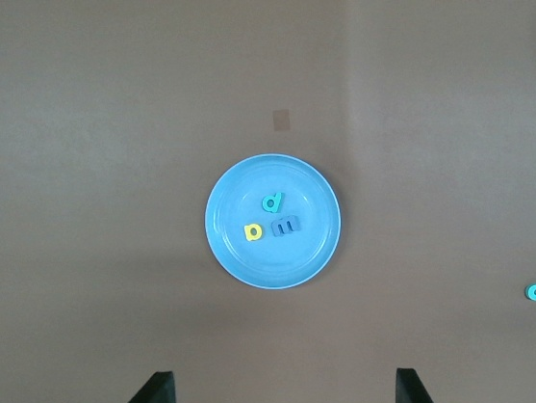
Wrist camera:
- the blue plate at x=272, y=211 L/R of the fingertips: left
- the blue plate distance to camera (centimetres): 55.8
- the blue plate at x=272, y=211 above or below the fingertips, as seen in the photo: above
